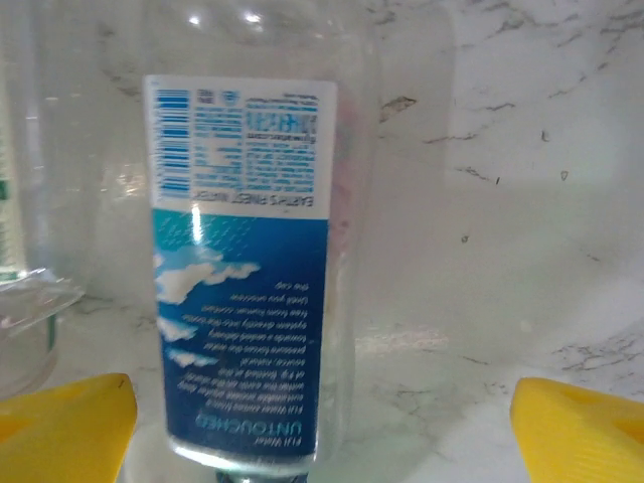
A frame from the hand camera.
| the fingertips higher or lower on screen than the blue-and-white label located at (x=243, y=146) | lower |
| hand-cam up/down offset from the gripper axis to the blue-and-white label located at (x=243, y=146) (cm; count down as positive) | -6 |
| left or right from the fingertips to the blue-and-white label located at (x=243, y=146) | left |
